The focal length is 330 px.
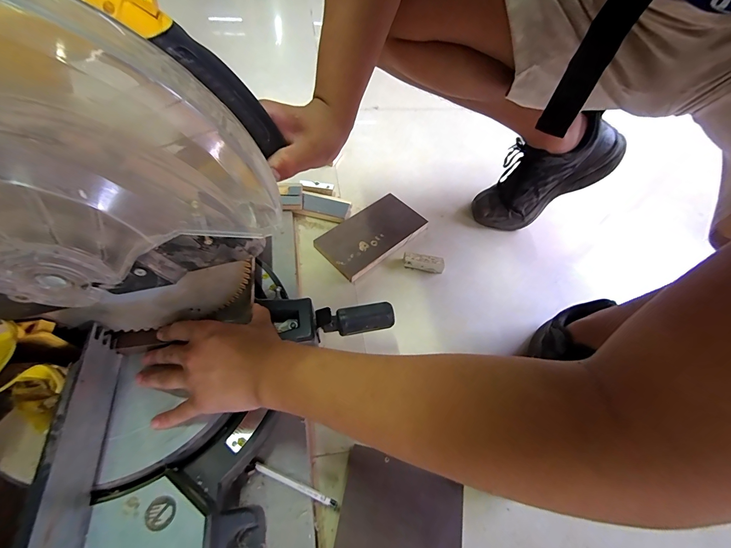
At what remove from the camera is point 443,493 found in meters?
0.386

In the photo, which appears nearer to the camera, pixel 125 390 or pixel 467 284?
pixel 125 390

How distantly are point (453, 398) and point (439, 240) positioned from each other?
47.3cm

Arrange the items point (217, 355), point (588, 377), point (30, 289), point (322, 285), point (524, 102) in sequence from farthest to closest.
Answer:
point (322, 285) > point (524, 102) > point (217, 355) > point (30, 289) > point (588, 377)

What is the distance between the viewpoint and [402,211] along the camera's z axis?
0.645m

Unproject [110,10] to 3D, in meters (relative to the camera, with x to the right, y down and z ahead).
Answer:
(-0.150, -0.155, 0.192)

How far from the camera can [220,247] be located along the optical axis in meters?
0.255

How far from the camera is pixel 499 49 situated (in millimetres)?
398

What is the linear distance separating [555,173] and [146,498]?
0.715 meters

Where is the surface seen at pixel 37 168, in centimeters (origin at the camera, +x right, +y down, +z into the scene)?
(-16.3, -5.2, 16.2)

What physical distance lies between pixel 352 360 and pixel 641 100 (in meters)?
0.459

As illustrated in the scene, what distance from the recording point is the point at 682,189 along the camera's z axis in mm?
776

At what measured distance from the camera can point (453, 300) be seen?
1.865ft

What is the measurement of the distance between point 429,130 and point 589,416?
83.6 centimetres

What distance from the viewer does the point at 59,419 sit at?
0.277 m

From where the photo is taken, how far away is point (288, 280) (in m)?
0.541

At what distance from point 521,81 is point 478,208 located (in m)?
0.268

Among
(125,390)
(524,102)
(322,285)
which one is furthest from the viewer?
(322,285)

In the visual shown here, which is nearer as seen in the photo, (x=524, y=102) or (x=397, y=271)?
(x=524, y=102)

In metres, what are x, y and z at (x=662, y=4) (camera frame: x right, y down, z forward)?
(0.261, -0.237, 0.287)

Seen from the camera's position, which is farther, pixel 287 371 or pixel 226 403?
pixel 226 403

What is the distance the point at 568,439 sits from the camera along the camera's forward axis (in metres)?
0.149

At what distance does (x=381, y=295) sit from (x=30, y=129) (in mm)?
444
